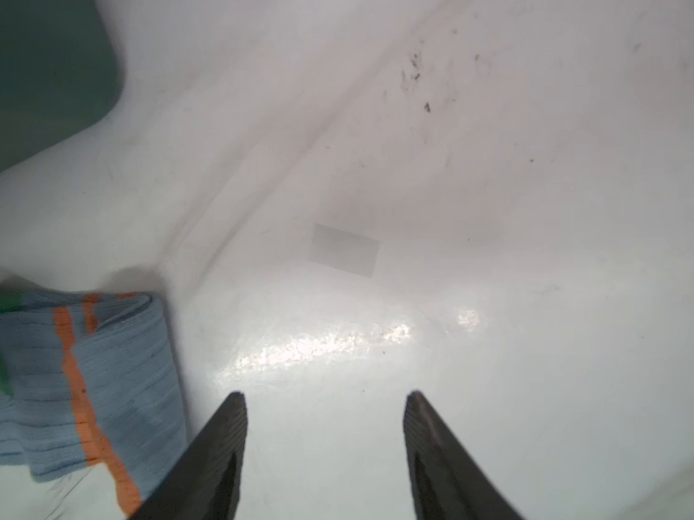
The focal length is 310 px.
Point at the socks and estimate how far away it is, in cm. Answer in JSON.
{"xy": [119, 379], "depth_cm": 14.7}
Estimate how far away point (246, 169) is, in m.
0.147
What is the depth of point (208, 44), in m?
0.140
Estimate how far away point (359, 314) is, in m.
0.153
